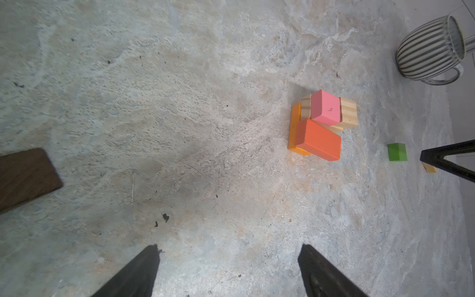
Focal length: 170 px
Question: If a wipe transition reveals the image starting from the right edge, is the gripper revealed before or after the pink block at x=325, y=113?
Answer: after

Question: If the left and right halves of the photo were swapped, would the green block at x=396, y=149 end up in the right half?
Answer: no

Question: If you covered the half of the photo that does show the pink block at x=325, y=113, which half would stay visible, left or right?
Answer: left

